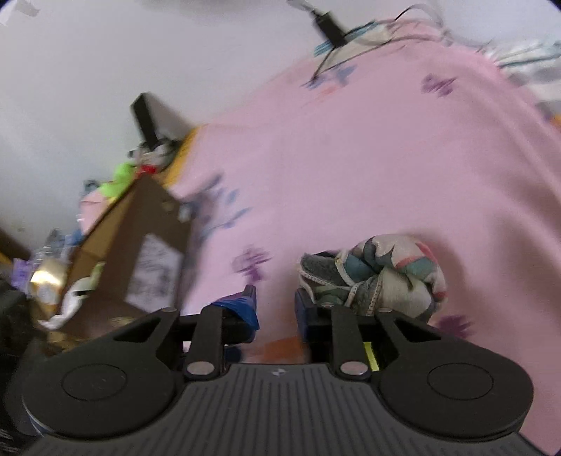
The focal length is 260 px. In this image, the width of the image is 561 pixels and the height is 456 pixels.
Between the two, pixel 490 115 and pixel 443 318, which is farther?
pixel 490 115

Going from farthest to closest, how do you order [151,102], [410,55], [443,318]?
[151,102]
[410,55]
[443,318]

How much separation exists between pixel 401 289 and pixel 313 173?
7.99 inches

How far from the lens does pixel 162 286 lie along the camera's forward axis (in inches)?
11.60

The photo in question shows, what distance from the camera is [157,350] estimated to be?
6.0 centimetres

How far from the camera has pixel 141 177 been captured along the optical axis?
34.6 centimetres

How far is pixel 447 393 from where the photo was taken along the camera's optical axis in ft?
0.137

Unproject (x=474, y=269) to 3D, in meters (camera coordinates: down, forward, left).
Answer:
(0.027, 0.138, -0.129)

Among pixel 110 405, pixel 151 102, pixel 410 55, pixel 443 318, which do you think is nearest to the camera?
pixel 110 405

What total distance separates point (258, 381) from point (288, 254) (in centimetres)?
19.4

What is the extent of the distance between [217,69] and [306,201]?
0.495 meters

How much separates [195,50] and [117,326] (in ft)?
1.977

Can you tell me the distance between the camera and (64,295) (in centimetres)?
38.8

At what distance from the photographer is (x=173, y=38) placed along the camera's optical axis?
1.536ft

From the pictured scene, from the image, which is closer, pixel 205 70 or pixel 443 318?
pixel 443 318

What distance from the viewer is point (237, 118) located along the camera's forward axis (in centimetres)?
54.2

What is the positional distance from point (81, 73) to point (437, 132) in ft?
2.837

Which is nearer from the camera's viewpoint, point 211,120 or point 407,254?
point 407,254

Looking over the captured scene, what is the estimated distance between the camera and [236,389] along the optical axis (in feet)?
0.163

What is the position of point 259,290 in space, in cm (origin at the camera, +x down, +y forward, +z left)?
(5.9, 24.3, 2.0)

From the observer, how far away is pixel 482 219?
5.84 inches

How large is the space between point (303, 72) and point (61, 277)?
3.474 ft

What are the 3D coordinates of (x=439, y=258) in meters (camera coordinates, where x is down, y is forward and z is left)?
(0.021, 0.159, -0.111)
